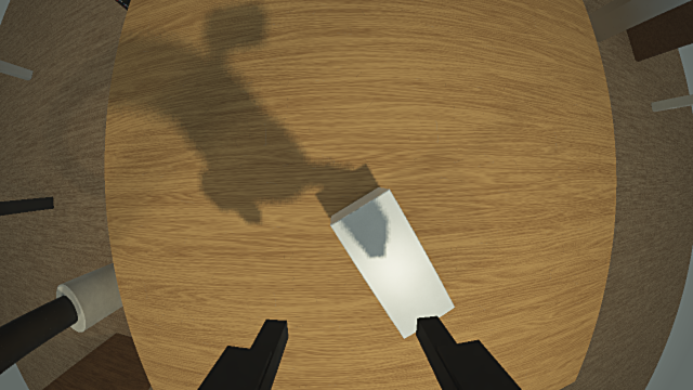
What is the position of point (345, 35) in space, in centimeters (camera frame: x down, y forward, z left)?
(-18.6, 28.2, 0.1)

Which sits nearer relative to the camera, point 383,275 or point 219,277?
point 383,275

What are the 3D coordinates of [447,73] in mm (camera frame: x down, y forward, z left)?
(-145, 289, -121)

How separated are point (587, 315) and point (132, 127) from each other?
0.779 meters

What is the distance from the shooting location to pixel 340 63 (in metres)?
0.284

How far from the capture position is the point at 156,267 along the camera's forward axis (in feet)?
0.942

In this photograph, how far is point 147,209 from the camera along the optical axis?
28.3 cm

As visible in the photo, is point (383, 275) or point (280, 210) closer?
point (383, 275)

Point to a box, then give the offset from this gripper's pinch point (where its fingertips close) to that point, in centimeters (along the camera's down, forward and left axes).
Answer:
[391, 259], offset (-2.6, 8.2, -3.6)

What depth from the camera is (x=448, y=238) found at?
30.0 centimetres

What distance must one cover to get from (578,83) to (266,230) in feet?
1.652

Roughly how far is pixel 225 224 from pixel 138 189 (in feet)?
0.450

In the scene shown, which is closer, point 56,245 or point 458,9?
point 458,9

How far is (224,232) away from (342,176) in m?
0.148

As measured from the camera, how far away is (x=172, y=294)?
290 millimetres

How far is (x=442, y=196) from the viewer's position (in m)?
0.297

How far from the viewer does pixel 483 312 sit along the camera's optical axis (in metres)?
0.309

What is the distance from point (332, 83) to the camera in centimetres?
28.5
